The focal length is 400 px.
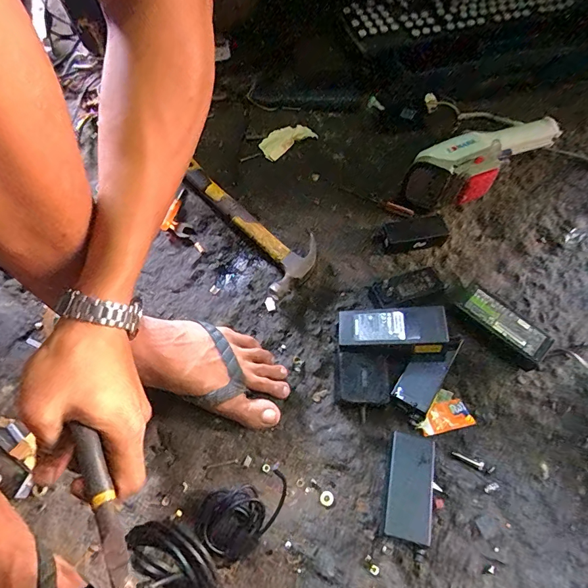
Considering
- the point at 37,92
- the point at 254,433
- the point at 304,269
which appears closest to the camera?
the point at 37,92

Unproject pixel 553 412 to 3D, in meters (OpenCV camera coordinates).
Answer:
(0.309, 0.140, 0.476)

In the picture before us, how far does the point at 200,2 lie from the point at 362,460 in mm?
450

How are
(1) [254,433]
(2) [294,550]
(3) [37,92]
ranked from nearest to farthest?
1. (3) [37,92]
2. (2) [294,550]
3. (1) [254,433]

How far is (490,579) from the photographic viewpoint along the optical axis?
1.321 feet

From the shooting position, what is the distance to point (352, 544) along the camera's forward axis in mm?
415

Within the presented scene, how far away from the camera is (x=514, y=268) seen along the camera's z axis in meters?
0.568

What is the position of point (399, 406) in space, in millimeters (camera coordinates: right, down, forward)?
(122, 129, 462)

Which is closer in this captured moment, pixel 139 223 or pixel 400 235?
pixel 139 223

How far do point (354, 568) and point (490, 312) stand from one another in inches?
12.87

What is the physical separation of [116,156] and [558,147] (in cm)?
65.1

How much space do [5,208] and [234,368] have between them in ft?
0.897

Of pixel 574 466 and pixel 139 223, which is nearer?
pixel 139 223

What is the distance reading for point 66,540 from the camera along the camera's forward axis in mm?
407

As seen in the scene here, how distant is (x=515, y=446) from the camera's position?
46.1cm

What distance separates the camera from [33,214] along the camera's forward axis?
0.806 ft

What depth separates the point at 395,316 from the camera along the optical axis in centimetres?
47.9

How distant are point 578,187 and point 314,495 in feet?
1.965

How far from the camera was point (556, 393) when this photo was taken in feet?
1.587

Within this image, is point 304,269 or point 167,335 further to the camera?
point 304,269

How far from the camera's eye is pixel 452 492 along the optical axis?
1.428 feet

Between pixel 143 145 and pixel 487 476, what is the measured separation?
0.471 metres

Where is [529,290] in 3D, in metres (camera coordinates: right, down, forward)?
(0.321, -0.005, 0.547)
